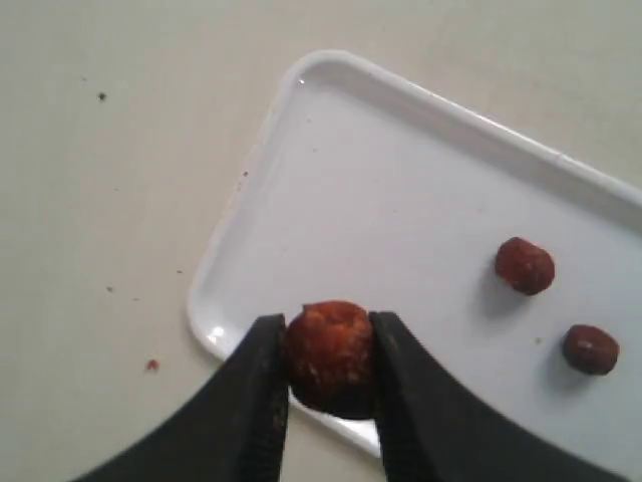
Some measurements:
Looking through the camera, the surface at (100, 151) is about 0.315 meters away.
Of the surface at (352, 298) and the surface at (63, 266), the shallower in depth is the surface at (352, 298).
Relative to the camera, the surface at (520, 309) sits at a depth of 0.261 meters.
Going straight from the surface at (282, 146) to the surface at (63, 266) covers 0.174 meters.
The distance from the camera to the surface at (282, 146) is 0.282 meters.
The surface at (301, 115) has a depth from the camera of 0.278 meters.
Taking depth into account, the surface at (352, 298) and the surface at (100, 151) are 0.184 meters apart.
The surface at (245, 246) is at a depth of 0.295 meters.
